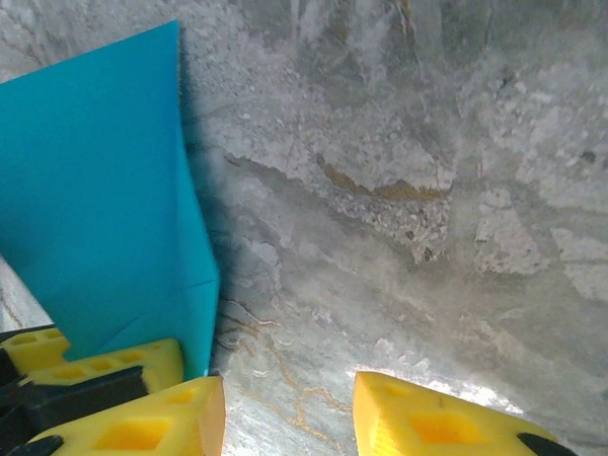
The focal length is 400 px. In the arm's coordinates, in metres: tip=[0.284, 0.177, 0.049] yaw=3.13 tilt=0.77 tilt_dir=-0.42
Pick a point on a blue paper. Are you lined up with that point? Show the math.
Blue paper: pixel (75, 177)
Spot straight below the gripper: (365, 345)
Gap right in the image ~ -0.101 m
Gap up in the image ~ 0.053 m
Image right, in the arm's axes = (cos(yaw), sin(yaw)) = (cos(3.13), sin(3.13)) = (-1.000, 0.012)
Image up, in the arm's axes = (-sin(yaw), cos(yaw)) = (-0.012, -1.000)
Move = gap right * image right + gap up * image up = -0.101 * (-1.000, 0.012) + 0.053 * (-0.012, -1.000) = (0.100, -0.054) m
Target = tip + move = (0.284, 0.177) + (0.100, -0.054) = (0.384, 0.123) m
Length of the move = sqrt(0.100**2 + (-0.054)**2) = 0.114 m
Lined up (within 0.02 m)? 0.114 >= 0.02, so no
